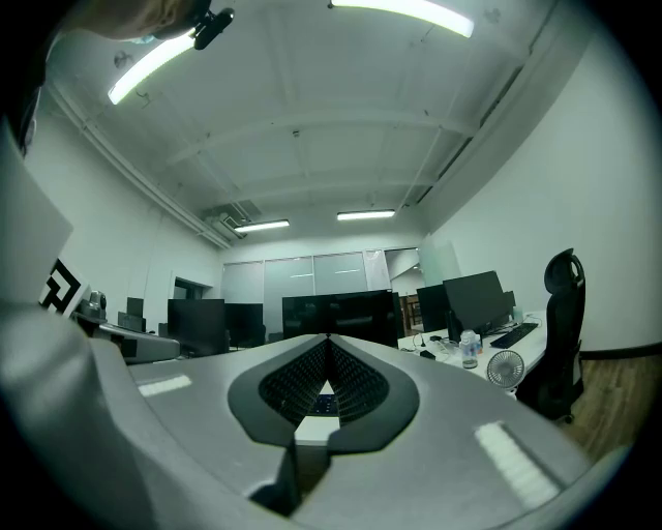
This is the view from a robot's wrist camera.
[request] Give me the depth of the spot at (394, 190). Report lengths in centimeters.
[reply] 346.1 cm
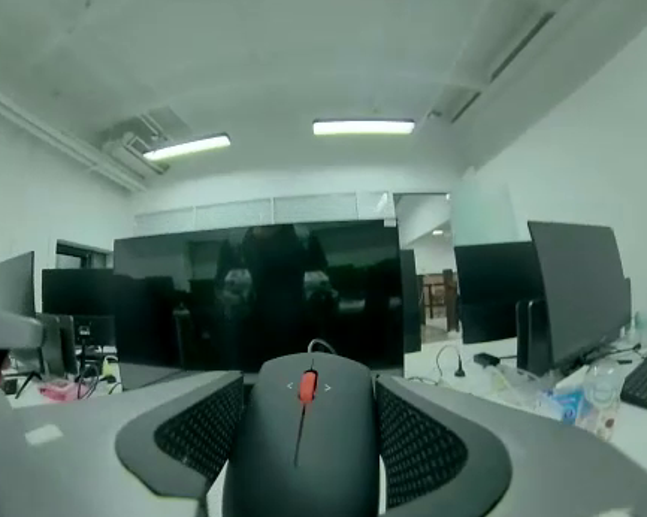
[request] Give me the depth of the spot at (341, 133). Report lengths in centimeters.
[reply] 320.1 cm
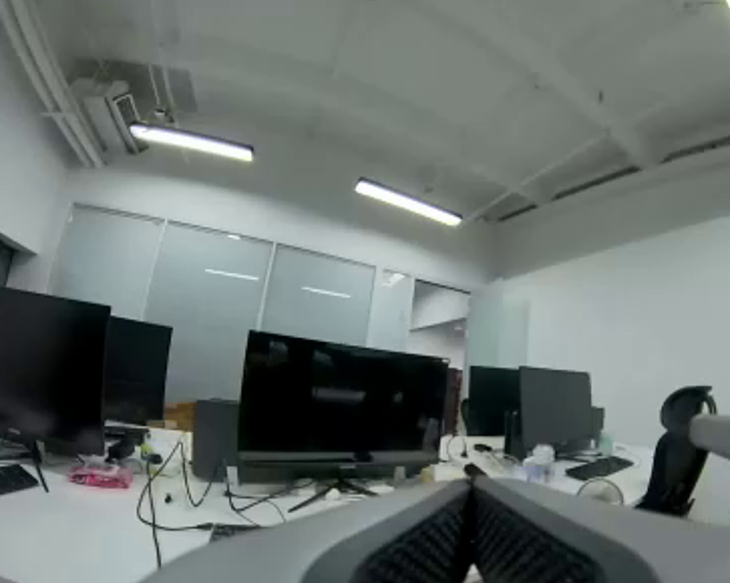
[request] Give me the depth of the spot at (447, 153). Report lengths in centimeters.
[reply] 308.3 cm
